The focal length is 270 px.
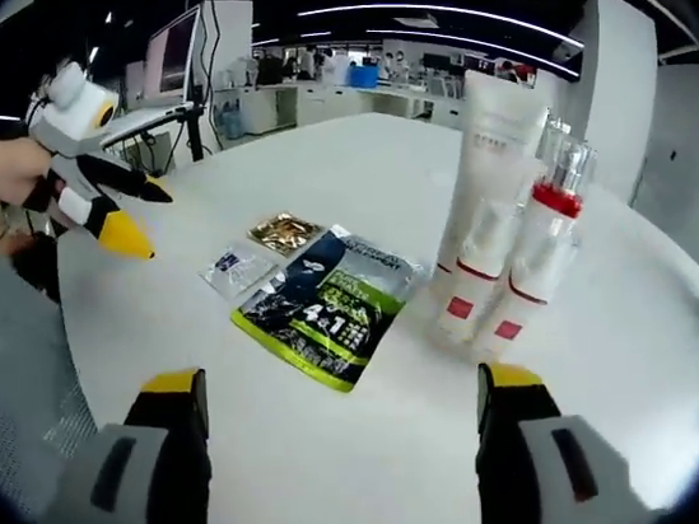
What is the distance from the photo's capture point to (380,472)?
12.2cm

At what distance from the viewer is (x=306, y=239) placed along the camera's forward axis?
0.29 metres

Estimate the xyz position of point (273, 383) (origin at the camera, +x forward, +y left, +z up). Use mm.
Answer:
(165, 52, -84)

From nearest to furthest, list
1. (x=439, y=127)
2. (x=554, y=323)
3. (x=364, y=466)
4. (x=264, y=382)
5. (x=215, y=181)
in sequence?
(x=364, y=466) < (x=264, y=382) < (x=554, y=323) < (x=215, y=181) < (x=439, y=127)

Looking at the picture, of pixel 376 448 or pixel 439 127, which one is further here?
pixel 439 127

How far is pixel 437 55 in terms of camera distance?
372.1cm

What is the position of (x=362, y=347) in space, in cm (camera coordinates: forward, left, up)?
(19.0, -1.0, -6.3)

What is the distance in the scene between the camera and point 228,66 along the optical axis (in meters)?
3.07

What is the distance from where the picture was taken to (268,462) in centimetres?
12.2

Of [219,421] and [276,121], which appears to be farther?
[276,121]

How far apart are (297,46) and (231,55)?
6.267 ft

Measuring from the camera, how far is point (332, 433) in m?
0.14

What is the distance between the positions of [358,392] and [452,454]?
7.9 cm

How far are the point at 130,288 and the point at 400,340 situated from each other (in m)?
0.28

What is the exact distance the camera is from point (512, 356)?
18.3cm

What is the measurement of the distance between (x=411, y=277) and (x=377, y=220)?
10.7 cm

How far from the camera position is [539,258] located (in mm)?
115

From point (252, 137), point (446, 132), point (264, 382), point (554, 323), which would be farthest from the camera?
point (252, 137)

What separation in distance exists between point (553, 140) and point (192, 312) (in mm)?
307

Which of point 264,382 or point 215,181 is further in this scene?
point 215,181

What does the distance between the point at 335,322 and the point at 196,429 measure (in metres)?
0.15

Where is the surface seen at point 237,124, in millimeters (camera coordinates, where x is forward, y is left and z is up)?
(3121, 1547, 1907)

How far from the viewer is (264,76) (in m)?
2.77
